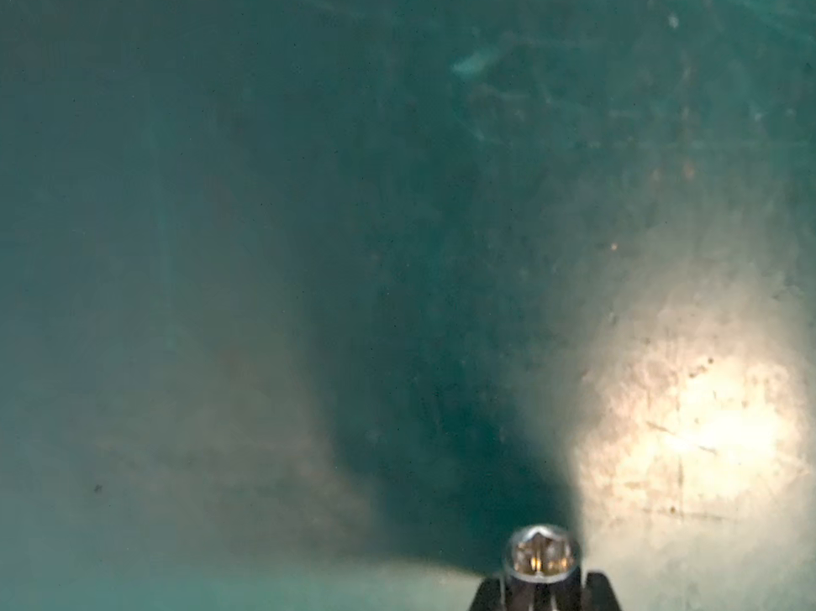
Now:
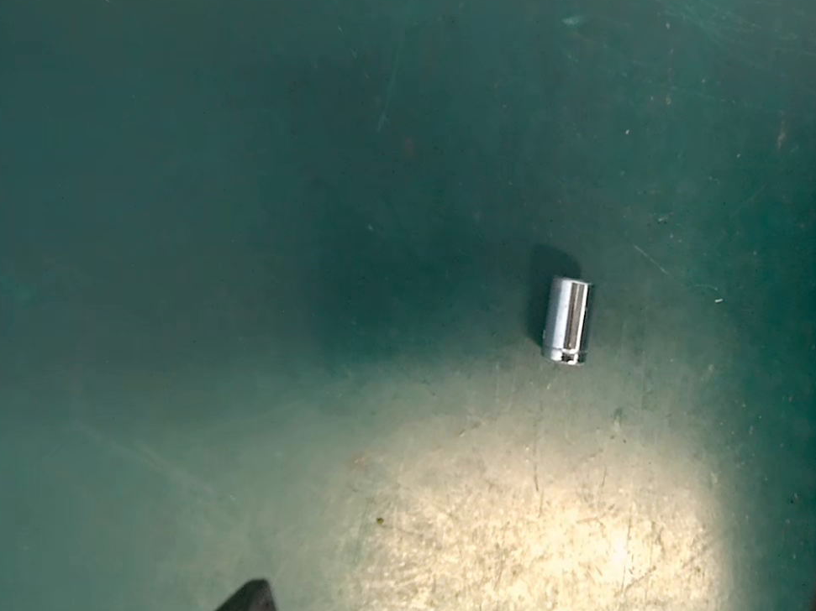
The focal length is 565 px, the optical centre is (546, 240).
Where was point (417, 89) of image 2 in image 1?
[207, 264]
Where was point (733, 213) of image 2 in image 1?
out of view
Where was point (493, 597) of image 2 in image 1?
out of view
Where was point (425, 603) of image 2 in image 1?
out of view
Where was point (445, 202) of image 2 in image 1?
[314, 426]
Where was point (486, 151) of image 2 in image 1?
[360, 336]
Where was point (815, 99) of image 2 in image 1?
out of view
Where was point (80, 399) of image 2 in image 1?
out of view
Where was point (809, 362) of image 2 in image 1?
out of view
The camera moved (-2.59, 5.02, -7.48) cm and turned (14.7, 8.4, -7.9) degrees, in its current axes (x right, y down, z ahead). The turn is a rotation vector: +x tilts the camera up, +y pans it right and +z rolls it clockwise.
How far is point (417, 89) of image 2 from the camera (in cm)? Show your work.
Same point in image 1: (207, 264)
Lens distortion: small, but non-square pixels can throw off triangulation
Depth by eye ≈ 14.2 cm
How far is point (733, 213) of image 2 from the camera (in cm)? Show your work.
Same point in image 1: out of view, so can't triangulate
Depth by eye ≈ 16.4 cm
